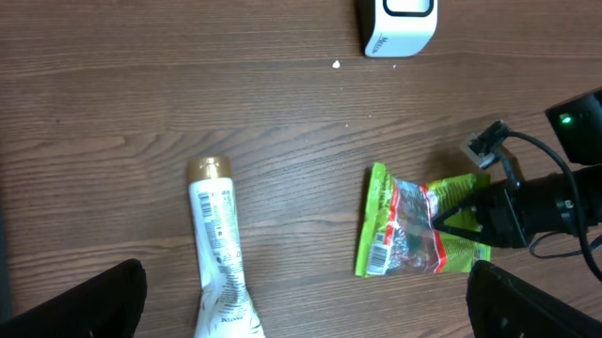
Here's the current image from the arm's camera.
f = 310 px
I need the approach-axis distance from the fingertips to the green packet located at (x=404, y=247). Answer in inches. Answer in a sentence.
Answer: Only counting the approach direction, the green packet located at (x=404, y=247) is forward of the fingertip plane by 8.9 in.
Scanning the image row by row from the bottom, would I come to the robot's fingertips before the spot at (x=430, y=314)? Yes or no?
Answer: No.
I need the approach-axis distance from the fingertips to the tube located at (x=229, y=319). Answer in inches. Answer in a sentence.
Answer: Only counting the approach direction, the tube located at (x=229, y=319) is forward of the fingertip plane by 5.4 in.
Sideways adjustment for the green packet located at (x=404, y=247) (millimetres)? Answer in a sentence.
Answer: Lining my fingers up with the green packet located at (x=404, y=247) takes a sideways move of 127 mm right.
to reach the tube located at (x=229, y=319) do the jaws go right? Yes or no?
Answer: No.
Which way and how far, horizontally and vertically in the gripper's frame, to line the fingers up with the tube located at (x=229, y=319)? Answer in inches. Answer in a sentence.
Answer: The alignment correction needed for the tube located at (x=229, y=319) in the end effector's frame is 2.9 in left and 7.7 in down.
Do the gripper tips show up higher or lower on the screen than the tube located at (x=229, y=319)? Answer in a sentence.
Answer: In the photo, the gripper tips appear higher than the tube located at (x=229, y=319).
